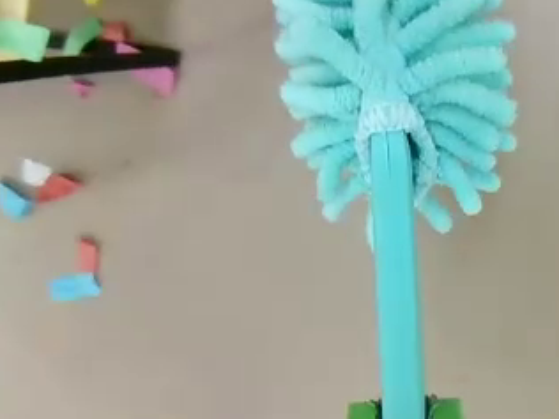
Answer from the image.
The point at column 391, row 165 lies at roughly 14.5 cm from the camera.
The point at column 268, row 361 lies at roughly 46.9 cm from the camera.
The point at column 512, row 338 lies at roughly 40.1 cm from the camera.
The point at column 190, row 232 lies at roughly 46.6 cm from the camera.
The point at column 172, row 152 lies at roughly 45.6 cm from the camera.
